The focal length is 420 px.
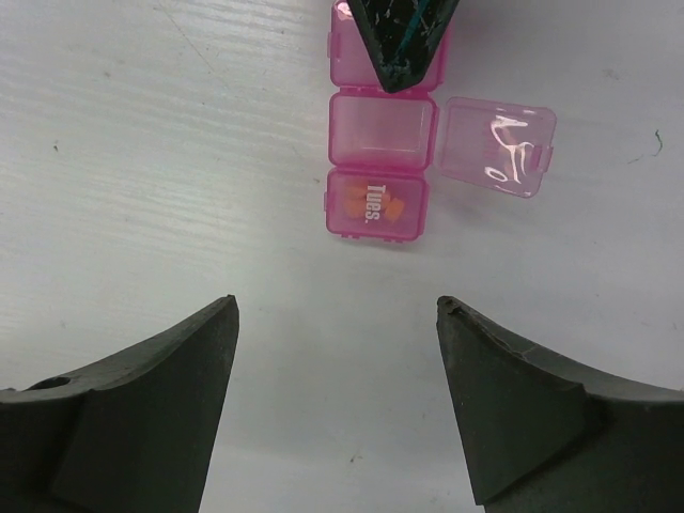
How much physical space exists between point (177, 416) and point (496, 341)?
77mm

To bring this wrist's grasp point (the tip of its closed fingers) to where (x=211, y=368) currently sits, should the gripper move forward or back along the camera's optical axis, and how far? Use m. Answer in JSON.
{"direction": "back", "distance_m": 0.031}

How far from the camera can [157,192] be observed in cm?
18.7

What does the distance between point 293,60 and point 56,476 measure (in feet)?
0.539

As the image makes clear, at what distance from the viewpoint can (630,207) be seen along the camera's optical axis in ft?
0.617

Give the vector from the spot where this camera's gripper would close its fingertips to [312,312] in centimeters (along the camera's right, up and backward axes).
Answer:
(-1.2, -0.9, -5.0)

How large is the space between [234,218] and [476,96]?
119 millimetres

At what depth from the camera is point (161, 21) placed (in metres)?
0.172

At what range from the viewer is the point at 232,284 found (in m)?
0.196

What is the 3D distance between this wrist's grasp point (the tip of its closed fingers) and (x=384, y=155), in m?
0.060

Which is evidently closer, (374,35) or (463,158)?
(374,35)

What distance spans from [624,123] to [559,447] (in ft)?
0.553

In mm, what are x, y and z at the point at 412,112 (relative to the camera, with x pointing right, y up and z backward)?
(27, 55, -159)

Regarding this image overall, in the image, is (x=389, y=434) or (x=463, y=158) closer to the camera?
(x=463, y=158)

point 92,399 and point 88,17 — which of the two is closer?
point 92,399

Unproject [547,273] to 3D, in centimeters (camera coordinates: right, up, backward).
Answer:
(9.7, -0.7, -19.5)

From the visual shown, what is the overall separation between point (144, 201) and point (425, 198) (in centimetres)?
12.5

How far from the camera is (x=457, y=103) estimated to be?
17.8 cm

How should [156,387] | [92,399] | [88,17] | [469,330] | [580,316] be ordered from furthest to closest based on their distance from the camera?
[580,316] > [88,17] > [469,330] > [156,387] > [92,399]

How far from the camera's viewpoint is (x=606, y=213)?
189mm

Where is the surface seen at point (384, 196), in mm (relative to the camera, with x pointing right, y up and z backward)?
(17, 24, -164)

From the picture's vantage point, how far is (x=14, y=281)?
19.7cm

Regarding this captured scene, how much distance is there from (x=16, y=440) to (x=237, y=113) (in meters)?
0.154

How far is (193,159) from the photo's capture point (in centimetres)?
18.4

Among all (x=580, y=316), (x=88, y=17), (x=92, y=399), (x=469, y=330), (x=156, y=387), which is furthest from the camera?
(x=580, y=316)

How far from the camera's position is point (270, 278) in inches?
7.71

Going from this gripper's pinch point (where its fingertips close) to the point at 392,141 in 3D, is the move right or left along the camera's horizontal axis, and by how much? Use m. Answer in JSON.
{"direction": "right", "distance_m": 0.021}
